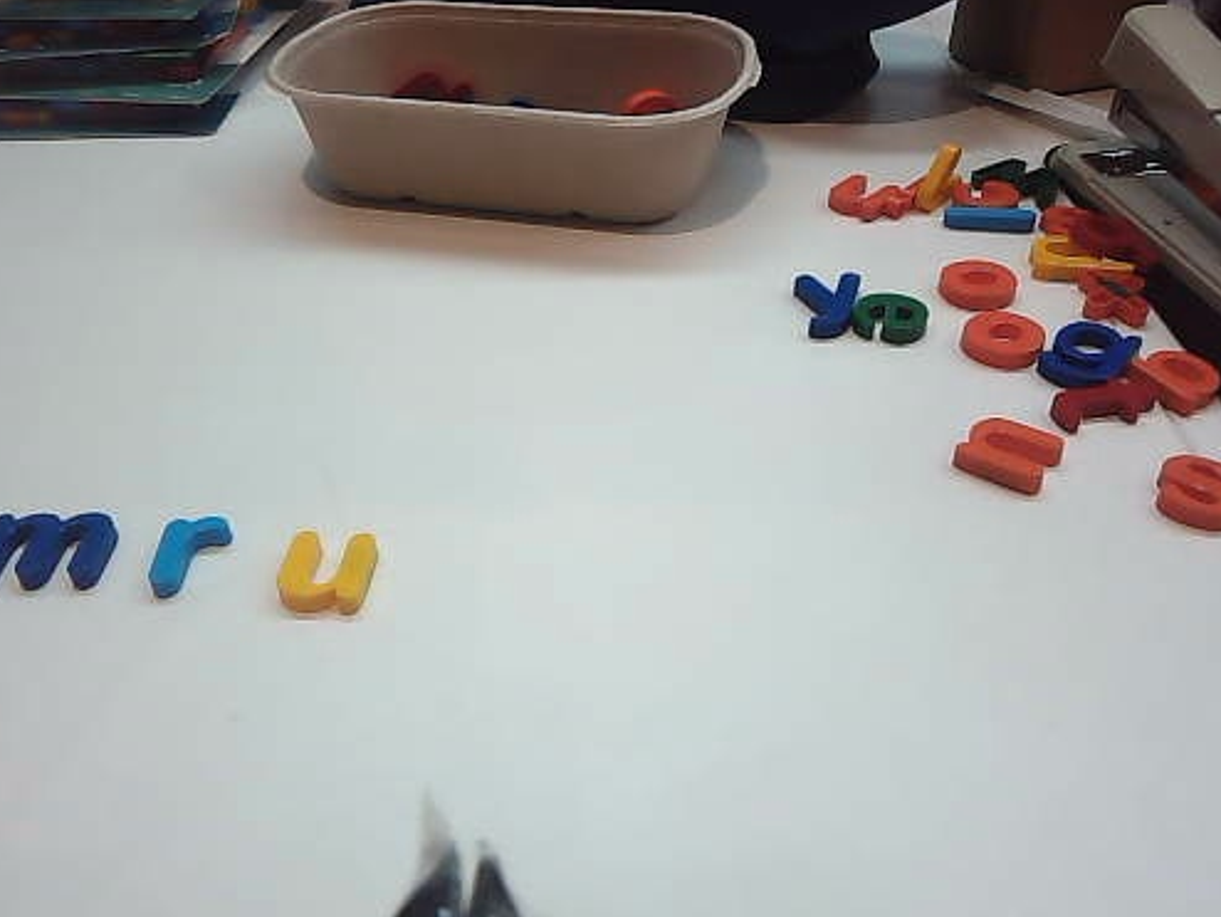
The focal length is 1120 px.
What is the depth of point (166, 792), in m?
0.237
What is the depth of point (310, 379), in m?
0.357
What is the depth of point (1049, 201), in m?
0.429
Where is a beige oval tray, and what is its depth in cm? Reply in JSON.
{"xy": [507, 127], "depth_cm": 40.4}
